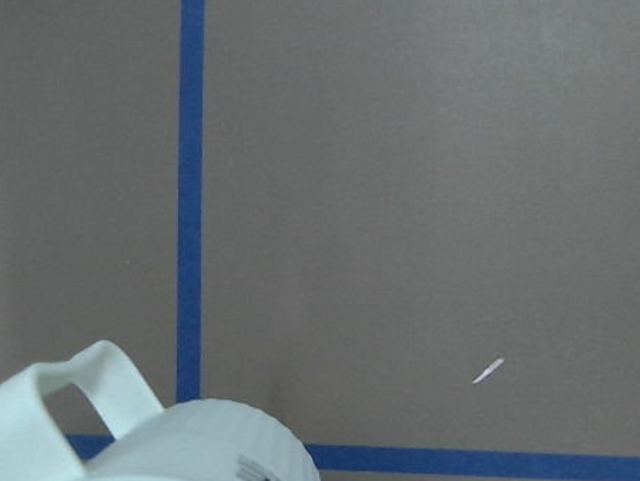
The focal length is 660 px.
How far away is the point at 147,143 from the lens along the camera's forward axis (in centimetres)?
27.2

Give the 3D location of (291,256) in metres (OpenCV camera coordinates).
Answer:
(-0.012, 0.006, 0.267)

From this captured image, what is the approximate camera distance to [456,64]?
0.896 feet

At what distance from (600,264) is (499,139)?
63 mm

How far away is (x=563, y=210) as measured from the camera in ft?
0.877

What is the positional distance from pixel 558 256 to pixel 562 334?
3.1cm

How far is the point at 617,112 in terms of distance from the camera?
271 mm

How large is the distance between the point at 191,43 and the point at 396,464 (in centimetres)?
19.1

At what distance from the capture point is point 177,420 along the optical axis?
0.146m

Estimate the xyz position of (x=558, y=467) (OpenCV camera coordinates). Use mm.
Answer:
(92, 88, 258)

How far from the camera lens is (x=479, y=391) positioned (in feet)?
0.858

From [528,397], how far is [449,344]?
0.036 metres

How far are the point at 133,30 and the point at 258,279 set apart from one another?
0.118 m

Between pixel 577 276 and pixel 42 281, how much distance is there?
217mm

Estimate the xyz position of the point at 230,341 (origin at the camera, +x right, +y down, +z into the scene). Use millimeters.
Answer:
(-37, 41, 264)

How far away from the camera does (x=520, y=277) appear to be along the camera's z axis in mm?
265

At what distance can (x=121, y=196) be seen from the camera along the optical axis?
0.887 ft

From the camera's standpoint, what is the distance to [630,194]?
268 mm
